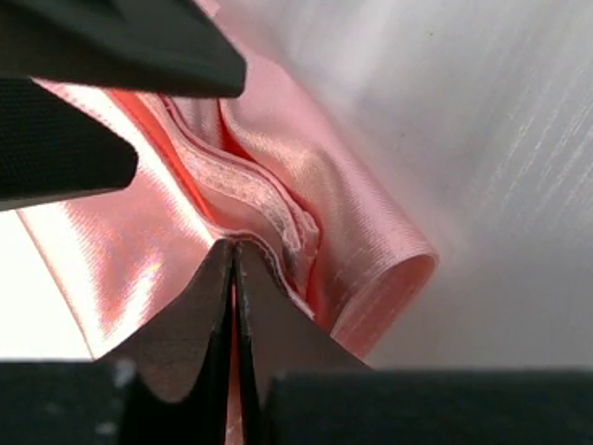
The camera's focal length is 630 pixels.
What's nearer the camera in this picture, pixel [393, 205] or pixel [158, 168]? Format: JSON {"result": "pixel [393, 205]"}
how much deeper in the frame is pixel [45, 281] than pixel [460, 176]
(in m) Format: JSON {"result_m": 0.091}
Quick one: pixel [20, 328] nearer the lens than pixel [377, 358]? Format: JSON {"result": false}
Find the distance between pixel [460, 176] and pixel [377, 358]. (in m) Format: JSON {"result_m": 0.043}
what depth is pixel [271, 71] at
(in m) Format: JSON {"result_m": 0.150}
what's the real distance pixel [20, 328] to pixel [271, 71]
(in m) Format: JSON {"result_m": 0.146}
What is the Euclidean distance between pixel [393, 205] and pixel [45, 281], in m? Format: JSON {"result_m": 0.142}
